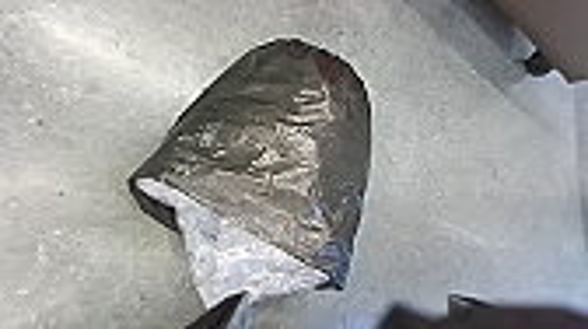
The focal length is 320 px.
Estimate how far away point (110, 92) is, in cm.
46.4
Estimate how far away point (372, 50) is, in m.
0.745
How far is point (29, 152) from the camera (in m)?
0.411
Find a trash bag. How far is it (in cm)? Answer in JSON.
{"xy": [250, 180], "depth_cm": 37.2}
